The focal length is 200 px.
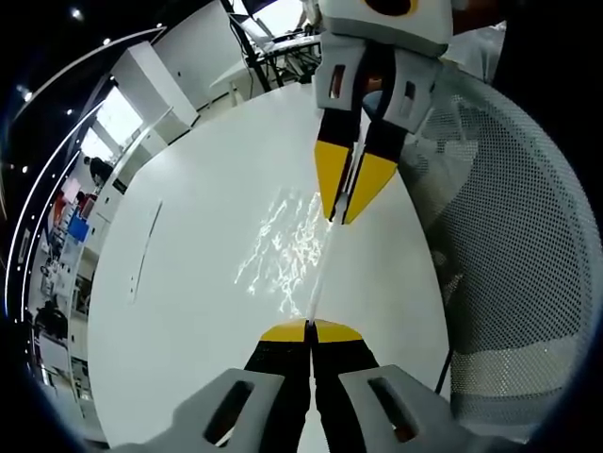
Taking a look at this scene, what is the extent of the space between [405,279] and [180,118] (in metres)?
4.282

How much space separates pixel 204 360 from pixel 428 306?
30.2 centimetres

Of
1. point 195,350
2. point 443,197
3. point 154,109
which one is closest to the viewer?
point 443,197

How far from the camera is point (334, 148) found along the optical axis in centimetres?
11.8

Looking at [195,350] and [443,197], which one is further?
[195,350]

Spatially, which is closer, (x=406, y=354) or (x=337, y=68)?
(x=337, y=68)

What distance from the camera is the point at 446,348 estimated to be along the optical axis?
5.62 inches

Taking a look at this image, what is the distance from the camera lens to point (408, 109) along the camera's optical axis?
9.6cm

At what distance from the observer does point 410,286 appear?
0.192 m

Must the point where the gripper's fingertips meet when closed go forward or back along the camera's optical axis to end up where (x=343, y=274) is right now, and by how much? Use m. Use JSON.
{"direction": "forward", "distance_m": 0.101}

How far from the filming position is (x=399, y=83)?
0.090m

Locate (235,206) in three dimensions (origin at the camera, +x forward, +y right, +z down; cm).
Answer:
(34.5, -12.9, -3.7)

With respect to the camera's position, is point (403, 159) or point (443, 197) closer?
point (443, 197)

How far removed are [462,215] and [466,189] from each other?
0.031 metres

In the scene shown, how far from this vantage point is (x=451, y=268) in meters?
0.185

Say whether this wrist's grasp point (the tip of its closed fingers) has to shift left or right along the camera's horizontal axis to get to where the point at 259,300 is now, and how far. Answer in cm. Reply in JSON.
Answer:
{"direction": "left", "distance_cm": 5.8}

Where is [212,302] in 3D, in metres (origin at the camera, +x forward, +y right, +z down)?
(0.260, -0.141, 0.113)

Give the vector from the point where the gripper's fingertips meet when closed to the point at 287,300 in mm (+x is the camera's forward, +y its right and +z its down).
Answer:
(106, -20, 39)

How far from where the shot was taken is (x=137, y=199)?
610 millimetres

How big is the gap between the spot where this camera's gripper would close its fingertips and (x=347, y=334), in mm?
47

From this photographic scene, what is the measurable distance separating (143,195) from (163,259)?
0.455 metres

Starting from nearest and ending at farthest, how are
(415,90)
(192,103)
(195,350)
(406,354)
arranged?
(415,90), (406,354), (195,350), (192,103)

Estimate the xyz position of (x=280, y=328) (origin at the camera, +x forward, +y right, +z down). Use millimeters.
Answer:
(91, -13, 51)

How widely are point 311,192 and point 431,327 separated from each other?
247mm

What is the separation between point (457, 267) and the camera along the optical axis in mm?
178

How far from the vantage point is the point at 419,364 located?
14.6cm

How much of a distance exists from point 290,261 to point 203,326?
17.0 centimetres
